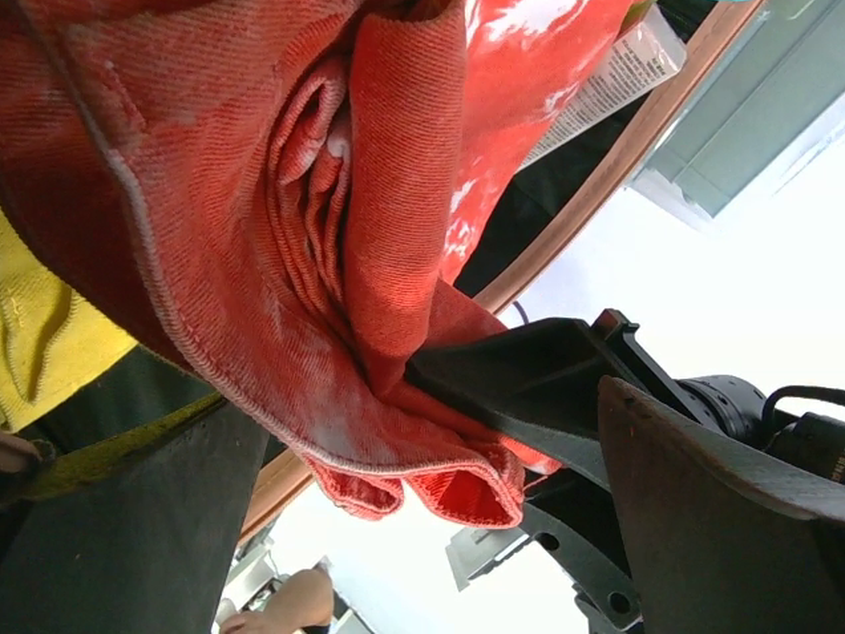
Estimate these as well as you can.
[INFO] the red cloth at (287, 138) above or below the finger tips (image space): Above
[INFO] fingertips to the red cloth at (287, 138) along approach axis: 2 cm
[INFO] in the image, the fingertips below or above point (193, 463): Above
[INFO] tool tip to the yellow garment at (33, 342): 11 cm
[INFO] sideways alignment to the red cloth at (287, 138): Left by 3 cm
